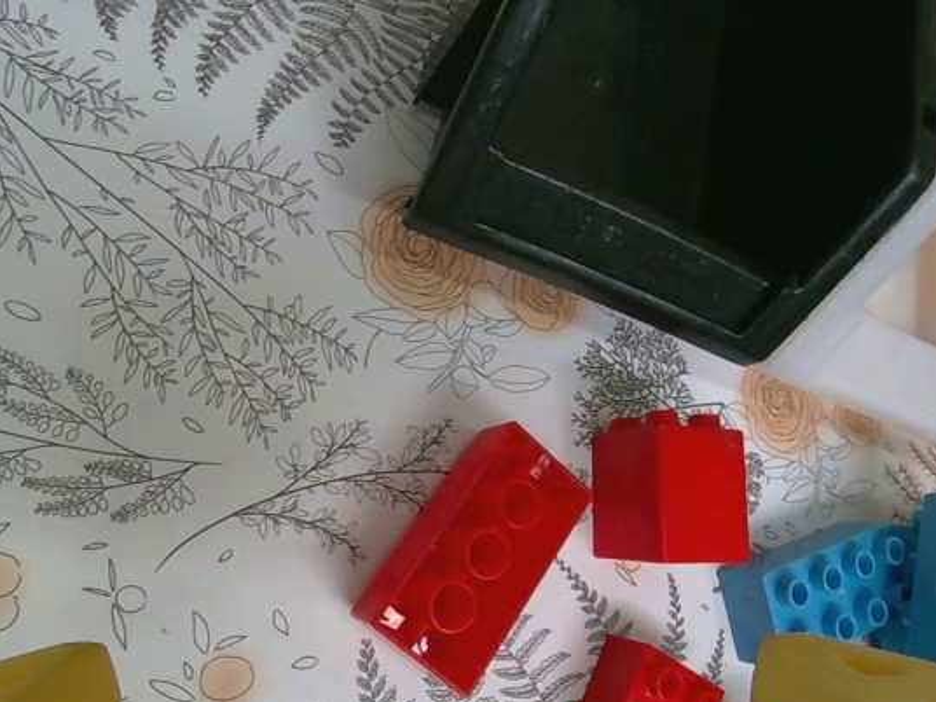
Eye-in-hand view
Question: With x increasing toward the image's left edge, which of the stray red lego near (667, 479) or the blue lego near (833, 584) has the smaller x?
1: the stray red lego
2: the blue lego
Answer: 2: the blue lego

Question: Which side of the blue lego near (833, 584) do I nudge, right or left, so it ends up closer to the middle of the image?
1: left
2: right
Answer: 2: right

